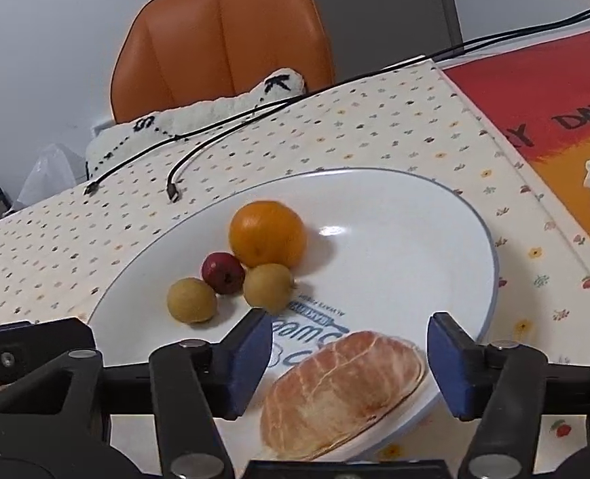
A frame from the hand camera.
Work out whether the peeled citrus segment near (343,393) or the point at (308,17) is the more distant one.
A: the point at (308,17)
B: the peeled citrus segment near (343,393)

A

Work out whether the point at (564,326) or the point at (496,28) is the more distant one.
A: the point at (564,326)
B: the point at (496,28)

B

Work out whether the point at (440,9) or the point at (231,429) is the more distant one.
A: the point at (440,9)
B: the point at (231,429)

A

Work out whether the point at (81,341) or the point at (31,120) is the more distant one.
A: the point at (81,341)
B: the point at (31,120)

B

